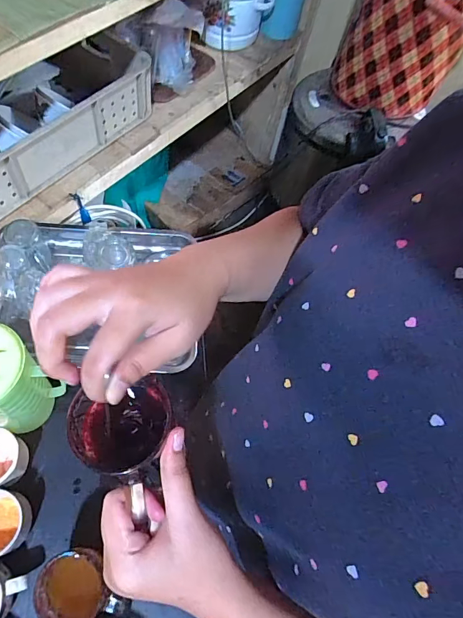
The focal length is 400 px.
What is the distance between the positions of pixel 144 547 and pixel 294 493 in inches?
4.09

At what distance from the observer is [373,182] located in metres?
0.29

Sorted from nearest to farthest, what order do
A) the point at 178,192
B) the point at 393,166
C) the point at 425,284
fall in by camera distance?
1. the point at 425,284
2. the point at 393,166
3. the point at 178,192

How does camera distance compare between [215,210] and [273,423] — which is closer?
[273,423]

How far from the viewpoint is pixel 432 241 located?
25.1 centimetres

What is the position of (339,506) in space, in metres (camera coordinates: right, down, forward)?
(0.061, 0.117, 0.247)

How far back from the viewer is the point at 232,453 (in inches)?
14.10

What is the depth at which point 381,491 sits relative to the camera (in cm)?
23.3

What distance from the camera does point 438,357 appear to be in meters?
0.23

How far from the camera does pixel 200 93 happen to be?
3.433 ft

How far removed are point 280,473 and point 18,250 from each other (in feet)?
1.81

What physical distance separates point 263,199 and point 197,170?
0.29m

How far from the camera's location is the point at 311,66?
1.40 m

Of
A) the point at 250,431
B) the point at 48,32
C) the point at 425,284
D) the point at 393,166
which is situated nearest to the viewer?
the point at 425,284

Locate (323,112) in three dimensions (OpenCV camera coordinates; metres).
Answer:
(0.228, -0.510, 1.068)

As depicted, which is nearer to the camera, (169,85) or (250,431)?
(250,431)

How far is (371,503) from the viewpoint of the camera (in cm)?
23.5

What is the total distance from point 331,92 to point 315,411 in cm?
109.4

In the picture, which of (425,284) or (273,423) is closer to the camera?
(425,284)

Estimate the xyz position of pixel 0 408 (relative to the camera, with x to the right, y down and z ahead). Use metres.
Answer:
(-0.290, 0.125, 0.457)

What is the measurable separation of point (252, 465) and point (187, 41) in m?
1.10

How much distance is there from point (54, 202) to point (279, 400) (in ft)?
2.40

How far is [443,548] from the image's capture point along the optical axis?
208 millimetres
